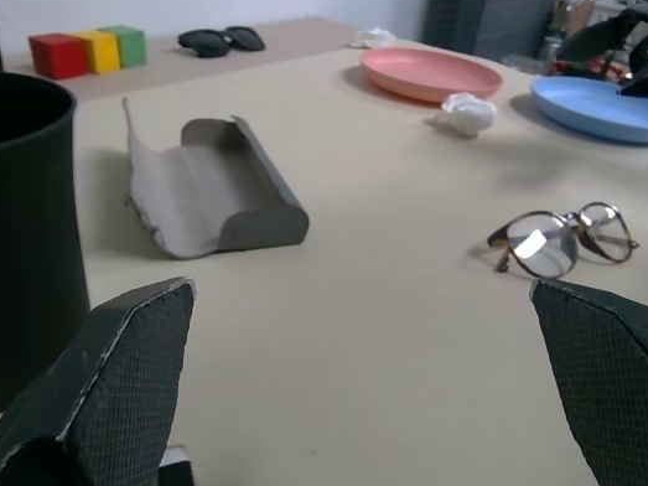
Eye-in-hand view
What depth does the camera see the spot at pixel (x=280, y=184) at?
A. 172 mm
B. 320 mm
B.
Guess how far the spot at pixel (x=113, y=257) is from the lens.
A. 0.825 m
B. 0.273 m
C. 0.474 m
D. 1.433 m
B.
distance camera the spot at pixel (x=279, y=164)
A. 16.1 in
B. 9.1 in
A.
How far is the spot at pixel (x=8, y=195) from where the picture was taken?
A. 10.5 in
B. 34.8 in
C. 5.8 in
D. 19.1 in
C.
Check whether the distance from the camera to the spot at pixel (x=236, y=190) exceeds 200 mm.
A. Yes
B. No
A.
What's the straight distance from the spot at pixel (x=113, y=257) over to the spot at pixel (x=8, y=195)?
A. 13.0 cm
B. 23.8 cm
A.
